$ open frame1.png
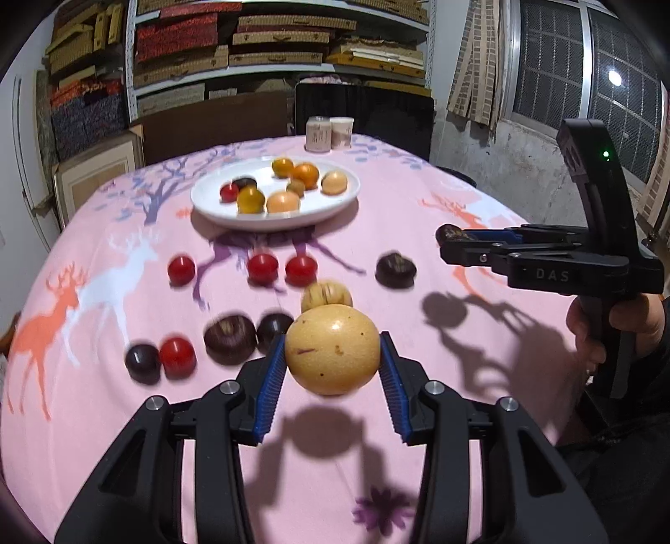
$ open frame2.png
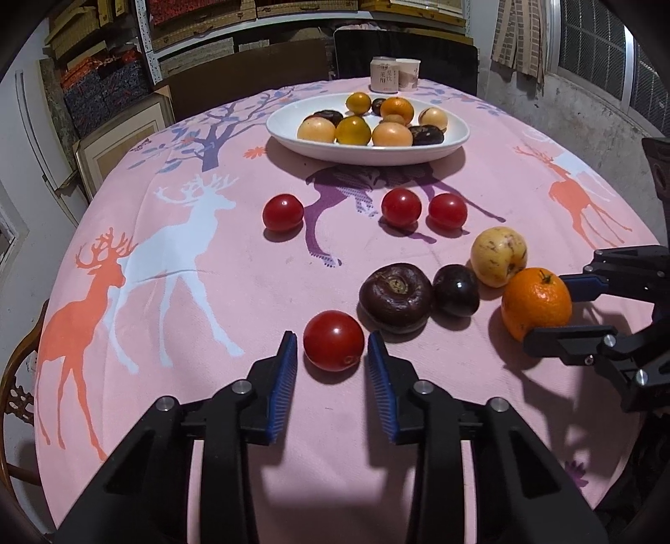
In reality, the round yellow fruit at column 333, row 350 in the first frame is four centimetres wide.
